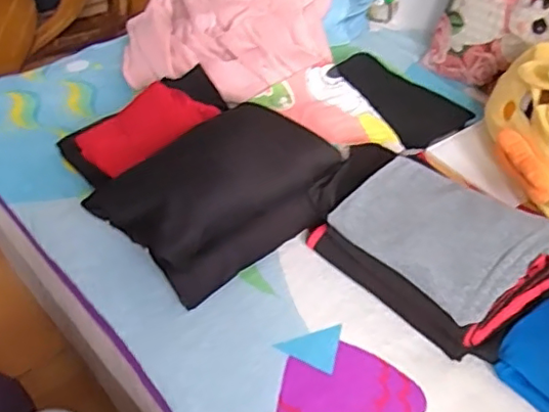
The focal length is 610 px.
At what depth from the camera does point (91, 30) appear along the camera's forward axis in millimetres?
1800

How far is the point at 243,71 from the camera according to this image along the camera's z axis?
1.10 metres

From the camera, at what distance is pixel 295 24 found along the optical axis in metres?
1.12

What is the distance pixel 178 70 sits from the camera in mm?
1082

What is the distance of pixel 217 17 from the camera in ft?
3.71

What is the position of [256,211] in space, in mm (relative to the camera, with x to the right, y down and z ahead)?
(-23, 7, 777)

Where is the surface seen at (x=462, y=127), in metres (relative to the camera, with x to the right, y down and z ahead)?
(0.324, -0.136, 1.049)

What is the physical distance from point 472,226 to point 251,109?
0.35 meters

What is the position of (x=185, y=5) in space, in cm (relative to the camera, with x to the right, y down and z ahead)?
(-16.6, -37.6, 113.8)

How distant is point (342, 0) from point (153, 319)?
0.78 metres

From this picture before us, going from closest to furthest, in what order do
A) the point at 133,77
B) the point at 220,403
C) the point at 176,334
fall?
1. the point at 220,403
2. the point at 176,334
3. the point at 133,77

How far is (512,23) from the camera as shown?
101.7 centimetres

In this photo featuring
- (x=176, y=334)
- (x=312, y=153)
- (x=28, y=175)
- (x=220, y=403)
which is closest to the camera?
(x=220, y=403)

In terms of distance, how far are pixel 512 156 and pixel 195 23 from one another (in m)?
0.61

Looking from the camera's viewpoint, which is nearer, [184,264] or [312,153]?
[184,264]

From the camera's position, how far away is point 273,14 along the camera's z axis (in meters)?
1.15

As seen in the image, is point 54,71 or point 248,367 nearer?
point 248,367

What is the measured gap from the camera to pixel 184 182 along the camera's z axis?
2.446 ft

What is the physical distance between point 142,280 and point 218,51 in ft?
1.60

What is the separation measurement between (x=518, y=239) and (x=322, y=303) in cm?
25.3

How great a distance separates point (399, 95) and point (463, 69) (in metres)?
0.14

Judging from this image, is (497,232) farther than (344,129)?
No

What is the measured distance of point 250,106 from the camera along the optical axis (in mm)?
892
